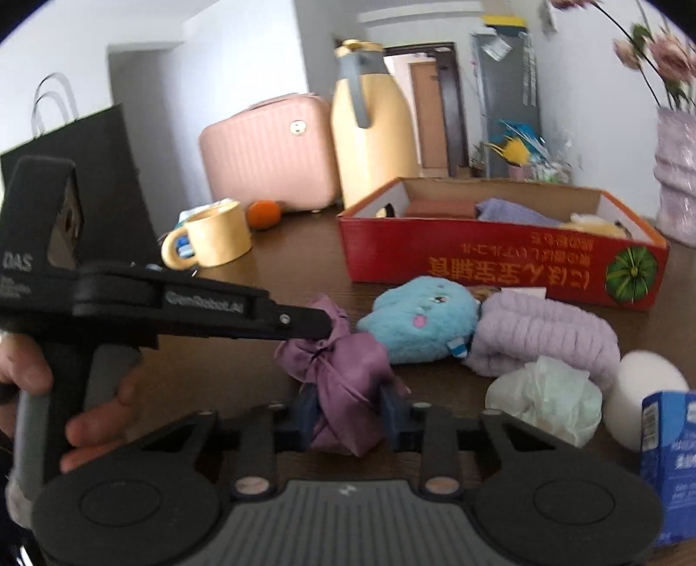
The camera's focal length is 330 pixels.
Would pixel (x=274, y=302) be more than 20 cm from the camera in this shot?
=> No.
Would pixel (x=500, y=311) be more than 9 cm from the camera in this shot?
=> Yes.
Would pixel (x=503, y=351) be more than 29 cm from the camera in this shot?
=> No.
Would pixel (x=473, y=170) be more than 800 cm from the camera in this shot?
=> No.
